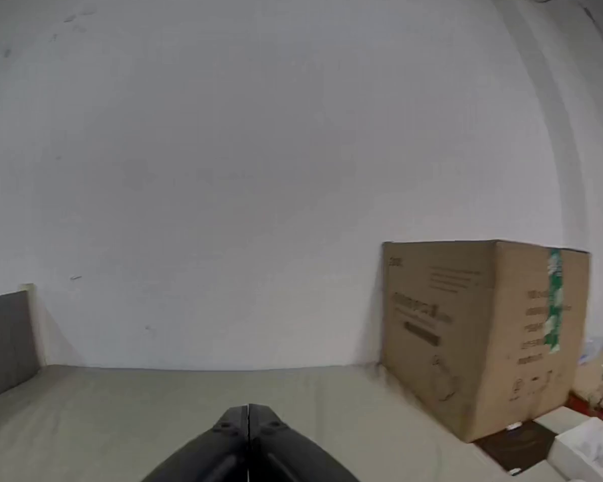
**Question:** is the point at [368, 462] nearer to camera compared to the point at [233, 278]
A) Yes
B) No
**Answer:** A

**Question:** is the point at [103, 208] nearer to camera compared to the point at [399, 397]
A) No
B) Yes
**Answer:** A

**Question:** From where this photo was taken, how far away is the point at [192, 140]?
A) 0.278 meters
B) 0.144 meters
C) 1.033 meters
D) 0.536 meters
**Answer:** C

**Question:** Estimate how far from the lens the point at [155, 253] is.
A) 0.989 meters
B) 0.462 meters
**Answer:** A

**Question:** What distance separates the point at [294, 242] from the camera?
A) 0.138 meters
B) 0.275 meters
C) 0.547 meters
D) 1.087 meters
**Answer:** D

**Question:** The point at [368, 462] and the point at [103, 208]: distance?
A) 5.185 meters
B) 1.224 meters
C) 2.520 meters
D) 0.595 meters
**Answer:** B

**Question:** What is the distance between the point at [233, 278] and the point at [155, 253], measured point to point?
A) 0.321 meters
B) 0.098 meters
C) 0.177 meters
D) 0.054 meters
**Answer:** A

